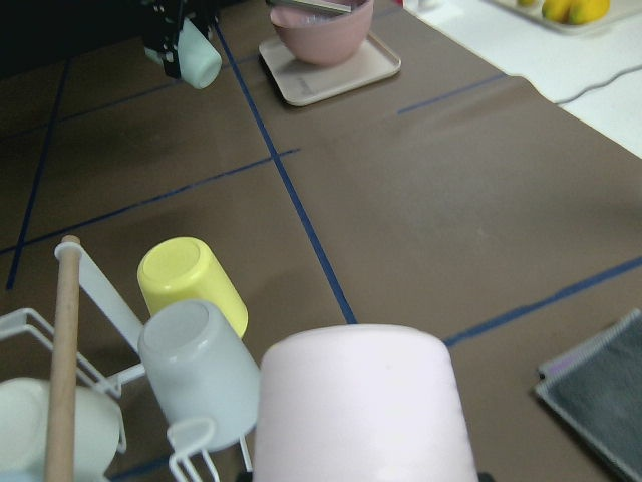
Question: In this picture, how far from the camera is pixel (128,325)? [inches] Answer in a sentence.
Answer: The camera sees pixel (128,325) at a depth of 16.5 inches.

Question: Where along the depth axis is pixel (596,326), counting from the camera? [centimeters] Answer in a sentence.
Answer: The distance from the camera to pixel (596,326) is 41.7 centimeters.

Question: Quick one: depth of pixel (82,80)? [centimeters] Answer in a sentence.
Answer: In camera coordinates, pixel (82,80) has a depth of 110.7 centimeters.

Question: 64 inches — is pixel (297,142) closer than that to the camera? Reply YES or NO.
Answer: YES

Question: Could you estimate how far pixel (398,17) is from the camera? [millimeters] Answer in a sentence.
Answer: Pixel (398,17) sits 1010 millimeters from the camera.

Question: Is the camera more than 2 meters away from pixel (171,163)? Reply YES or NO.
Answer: NO

